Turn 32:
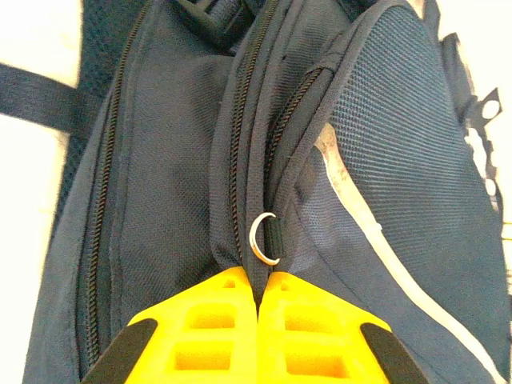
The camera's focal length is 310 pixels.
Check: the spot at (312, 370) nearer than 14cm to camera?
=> yep
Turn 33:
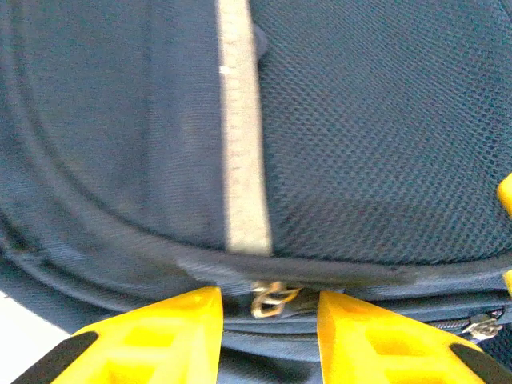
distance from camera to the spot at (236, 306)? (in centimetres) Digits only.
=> 9.2
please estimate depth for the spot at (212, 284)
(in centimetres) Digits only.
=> 8.3
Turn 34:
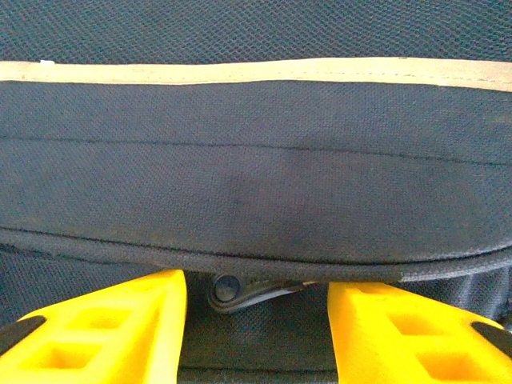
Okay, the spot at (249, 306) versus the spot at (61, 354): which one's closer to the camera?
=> spot at (61, 354)
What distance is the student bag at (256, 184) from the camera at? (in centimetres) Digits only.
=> 9.5
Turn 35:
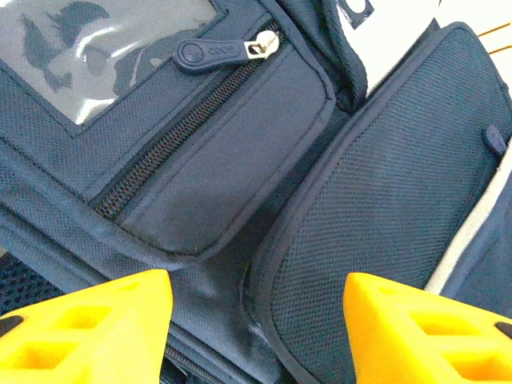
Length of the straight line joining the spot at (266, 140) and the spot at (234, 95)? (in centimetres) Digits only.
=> 2.3
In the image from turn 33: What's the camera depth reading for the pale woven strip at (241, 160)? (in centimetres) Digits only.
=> 8.1
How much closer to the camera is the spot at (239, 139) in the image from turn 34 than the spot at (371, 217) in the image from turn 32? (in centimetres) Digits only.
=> 4.4
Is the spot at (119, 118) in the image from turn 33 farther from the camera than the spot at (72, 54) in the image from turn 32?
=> nope
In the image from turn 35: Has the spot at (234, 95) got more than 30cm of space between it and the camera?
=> nope
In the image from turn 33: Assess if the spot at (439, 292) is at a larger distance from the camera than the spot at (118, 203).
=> yep
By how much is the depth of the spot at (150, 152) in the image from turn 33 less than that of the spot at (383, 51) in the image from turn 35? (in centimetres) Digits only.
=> 8.6
